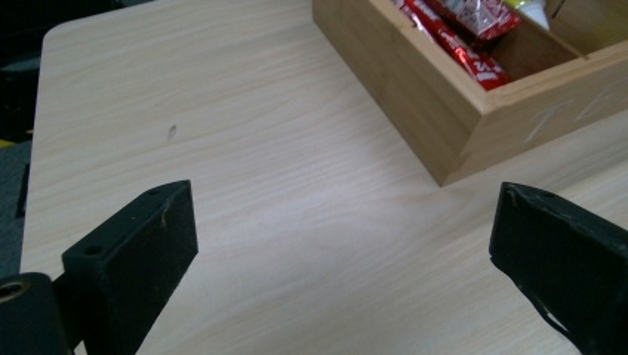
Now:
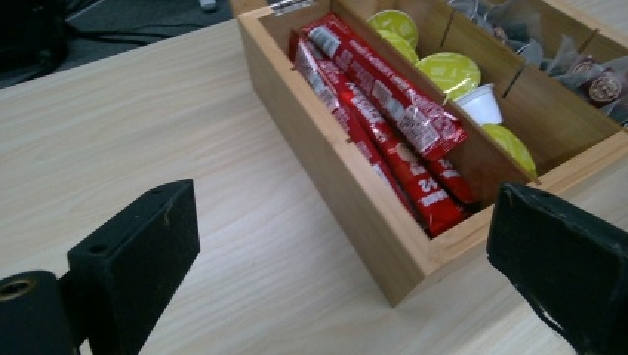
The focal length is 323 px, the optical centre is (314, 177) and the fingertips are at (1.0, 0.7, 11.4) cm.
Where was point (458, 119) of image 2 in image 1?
[512, 11]
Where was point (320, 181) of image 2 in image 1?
[378, 81]
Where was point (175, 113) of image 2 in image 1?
[244, 36]
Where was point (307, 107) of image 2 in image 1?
[376, 4]
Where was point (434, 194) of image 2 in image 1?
[487, 73]
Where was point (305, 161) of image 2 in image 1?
[362, 72]
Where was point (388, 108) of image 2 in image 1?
[449, 5]
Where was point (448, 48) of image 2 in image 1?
out of view
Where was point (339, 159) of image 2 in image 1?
[406, 39]
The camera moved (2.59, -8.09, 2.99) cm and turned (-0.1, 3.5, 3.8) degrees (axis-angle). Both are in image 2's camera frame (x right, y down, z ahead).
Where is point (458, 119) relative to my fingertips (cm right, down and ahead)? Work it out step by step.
Same point in image 1: (512, 11)
Lens distortion: small
Corrected for the turn = (512, 11) rotated by (0.1, -3.5, -3.8) degrees = (475, 4)
Shift in y = 4 - 119 = -115 px
Pixels from centre = 4 - 177 = -173 px
Depth = (focal length × move down - pixels from centre × move ahead) / shift = (323 × (-8.09) - (-173) × 2.99) / (-115) = (-2613.07 - (-517.27)) / (-115) = -2095.8 / (-115) = 18.2 cm
Right of the camera = (x - centre x) × depth / focal length = (458 - 314) × 18.2 / 323 = 8.1 cm
Down from the camera = (y - centre y) × depth / focal length = (119 - 177) × 18.2 / 323 = -3.3 cm
From the fingertips = (right, down, depth) - fingertips = (8.1, -3.3, 18.2) - (1.0, 0.7, 11.4) = (7.1, -4.0, 6.8) cm
If I closed now, would that point be between the fingertips? no
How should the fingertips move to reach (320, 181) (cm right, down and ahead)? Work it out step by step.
Same point in image 1: (378, 81)
Lens distortion: small
Corrected for the turn = (378, 81) rotated by (0.1, -3.5, -3.8) degrees = (351, 78)
Shift in y = 78 - 181 = -103 px
Pixels from centre = 78 - 177 = -99 px
Depth = (focal length × move down - pixels from centre × move ahead) / shift = (323 × (-8.09) - (-99) × 2.99) / (-103) = (-2613.07 - (-296.01)) / (-103) = -2317.06 / (-103) = 22.5 cm
Right of the camera = (x - centre x) × depth / focal length = (320 - 314) × 22.5 / 323 = 0.4 cm
Down from the camera = (y - centre y) × depth / focal length = (181 - 177) × 22.5 / 323 = 0.3 cm
From the fingertips = (right, down, depth) - fingertips = (0.4, 0.3, 22.5) - (1.0, 0.7, 11.4) = (-0.6, -0.4, 11.1) cm
If I closed now, would that point be between the fingertips? no
